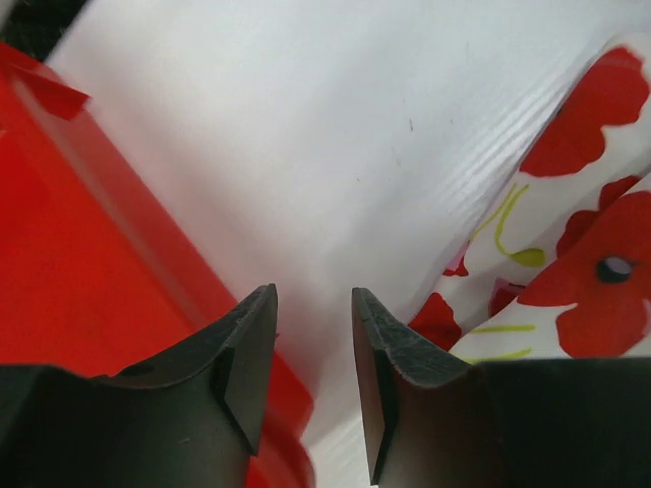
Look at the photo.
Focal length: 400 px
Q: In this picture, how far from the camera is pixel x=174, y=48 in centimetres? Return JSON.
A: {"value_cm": 22.5}
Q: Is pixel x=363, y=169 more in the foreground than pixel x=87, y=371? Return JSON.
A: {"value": true}
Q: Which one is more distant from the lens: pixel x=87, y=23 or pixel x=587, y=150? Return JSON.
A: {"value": "pixel x=87, y=23"}
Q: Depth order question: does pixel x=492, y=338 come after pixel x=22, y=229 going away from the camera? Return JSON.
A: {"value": false}
